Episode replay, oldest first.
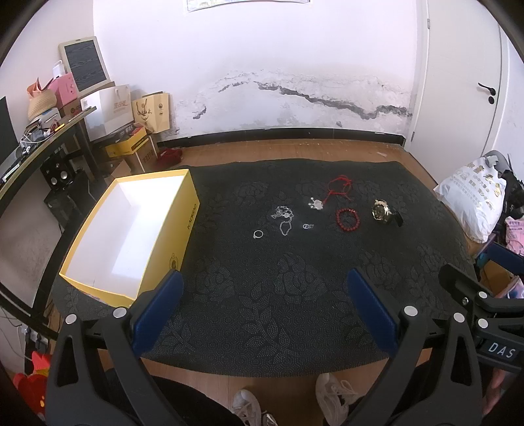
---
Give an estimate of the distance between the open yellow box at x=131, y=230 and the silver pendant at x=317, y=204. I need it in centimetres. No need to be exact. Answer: 47 cm.
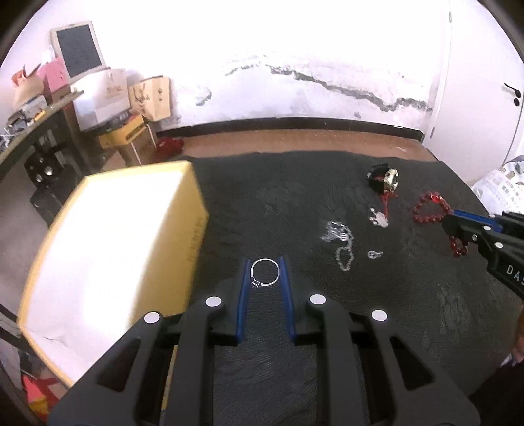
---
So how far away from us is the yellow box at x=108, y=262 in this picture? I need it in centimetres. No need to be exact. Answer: 15 cm.
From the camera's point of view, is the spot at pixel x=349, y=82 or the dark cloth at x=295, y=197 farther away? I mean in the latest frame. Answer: The spot at pixel x=349, y=82.
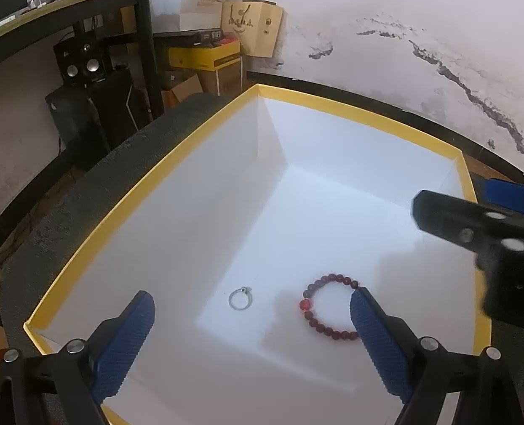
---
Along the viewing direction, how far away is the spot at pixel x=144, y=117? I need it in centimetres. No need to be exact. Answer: 93 cm.
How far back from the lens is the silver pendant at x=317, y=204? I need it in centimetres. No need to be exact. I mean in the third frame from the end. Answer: 46 cm.
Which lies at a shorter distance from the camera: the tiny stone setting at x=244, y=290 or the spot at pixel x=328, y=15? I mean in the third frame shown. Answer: The tiny stone setting at x=244, y=290.
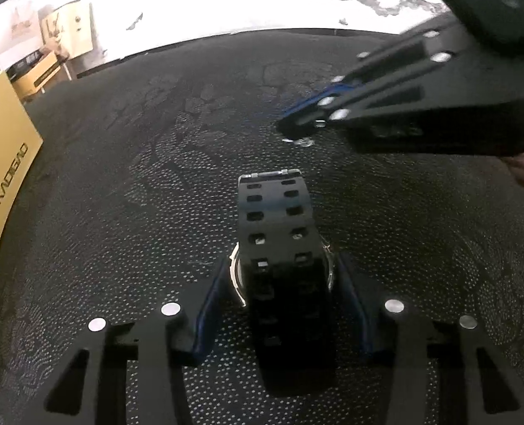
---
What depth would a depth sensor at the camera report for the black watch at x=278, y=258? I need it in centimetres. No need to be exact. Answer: 9 cm.
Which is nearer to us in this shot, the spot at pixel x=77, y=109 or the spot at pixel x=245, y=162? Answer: The spot at pixel x=245, y=162.
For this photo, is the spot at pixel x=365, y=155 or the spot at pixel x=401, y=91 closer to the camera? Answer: The spot at pixel x=401, y=91.
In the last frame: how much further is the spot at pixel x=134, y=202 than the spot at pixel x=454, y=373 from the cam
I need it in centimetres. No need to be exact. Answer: 10 cm.
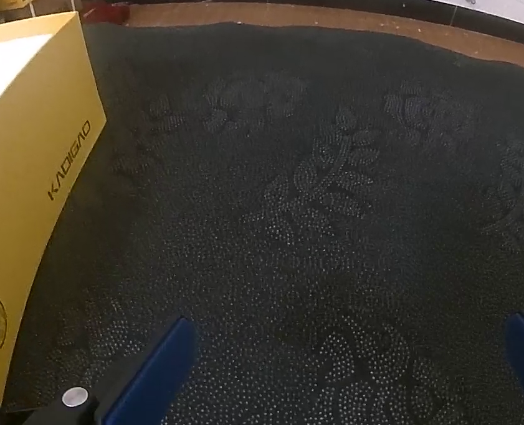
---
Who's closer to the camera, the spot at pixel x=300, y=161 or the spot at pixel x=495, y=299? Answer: The spot at pixel x=495, y=299.
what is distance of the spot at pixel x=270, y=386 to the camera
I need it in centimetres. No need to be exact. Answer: 18 cm.
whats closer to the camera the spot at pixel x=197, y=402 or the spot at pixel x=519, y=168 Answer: The spot at pixel x=197, y=402.
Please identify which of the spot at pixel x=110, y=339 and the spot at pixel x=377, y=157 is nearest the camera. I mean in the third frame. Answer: The spot at pixel x=110, y=339.
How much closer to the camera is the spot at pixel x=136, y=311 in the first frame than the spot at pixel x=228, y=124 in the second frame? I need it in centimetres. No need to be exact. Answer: 139 cm.
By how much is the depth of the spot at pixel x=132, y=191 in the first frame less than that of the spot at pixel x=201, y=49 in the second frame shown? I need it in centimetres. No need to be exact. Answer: 54 cm.
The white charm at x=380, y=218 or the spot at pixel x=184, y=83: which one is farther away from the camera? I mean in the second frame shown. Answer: The spot at pixel x=184, y=83.
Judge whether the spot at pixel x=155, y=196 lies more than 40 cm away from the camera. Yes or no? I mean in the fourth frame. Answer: No.
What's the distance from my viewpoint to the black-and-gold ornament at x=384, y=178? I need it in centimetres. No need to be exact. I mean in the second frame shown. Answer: 32 cm.
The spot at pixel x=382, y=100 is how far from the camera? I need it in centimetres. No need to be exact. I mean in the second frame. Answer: 121 cm.
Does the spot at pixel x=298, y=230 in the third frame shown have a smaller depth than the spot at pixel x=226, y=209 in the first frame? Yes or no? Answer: Yes.
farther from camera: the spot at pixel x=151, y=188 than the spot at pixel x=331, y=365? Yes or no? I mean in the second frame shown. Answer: Yes.
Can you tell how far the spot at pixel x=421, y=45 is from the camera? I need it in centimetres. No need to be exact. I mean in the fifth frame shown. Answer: 38 cm.
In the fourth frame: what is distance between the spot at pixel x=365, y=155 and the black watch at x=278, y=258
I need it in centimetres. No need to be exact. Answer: 11 cm.
